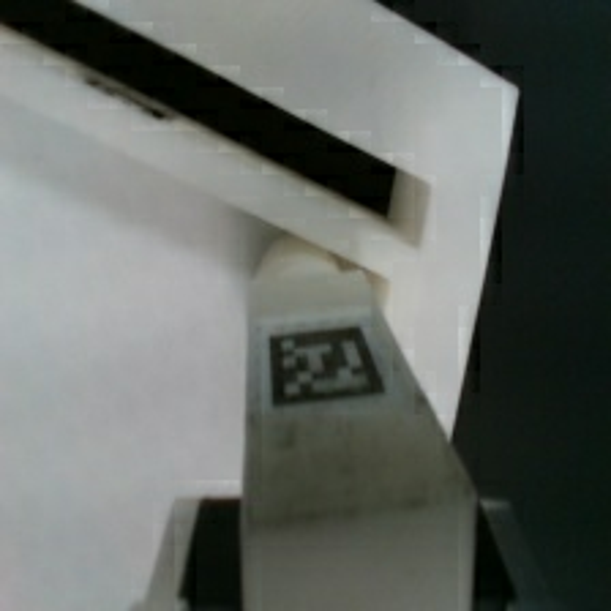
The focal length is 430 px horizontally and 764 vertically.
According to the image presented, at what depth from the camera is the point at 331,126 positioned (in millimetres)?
110

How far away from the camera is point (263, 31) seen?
10.4cm

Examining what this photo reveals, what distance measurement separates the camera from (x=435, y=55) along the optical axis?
0.365 ft

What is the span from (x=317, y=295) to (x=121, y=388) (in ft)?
0.242

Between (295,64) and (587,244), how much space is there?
0.116 m

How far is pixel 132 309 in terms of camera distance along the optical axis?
0.135 m

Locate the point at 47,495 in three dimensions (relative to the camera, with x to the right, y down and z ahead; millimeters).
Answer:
(-85, 35, 140)

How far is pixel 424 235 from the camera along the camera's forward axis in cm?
11.8

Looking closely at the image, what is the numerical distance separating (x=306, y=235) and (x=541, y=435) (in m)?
0.108

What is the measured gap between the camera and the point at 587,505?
173mm

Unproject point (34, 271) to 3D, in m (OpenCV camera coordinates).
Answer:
(-0.083, -0.005, 0.130)

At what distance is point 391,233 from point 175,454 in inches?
3.23

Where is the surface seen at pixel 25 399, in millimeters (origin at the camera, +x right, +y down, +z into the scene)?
(-89, 17, 135)

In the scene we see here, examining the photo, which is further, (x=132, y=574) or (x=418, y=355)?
(x=132, y=574)

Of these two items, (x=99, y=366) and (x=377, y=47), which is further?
(x=99, y=366)

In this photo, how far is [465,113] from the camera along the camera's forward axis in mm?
115

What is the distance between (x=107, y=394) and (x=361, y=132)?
0.092m

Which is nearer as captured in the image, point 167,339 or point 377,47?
point 377,47

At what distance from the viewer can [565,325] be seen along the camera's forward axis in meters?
0.159

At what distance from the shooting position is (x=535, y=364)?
0.159m

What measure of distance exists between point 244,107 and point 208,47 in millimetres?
27
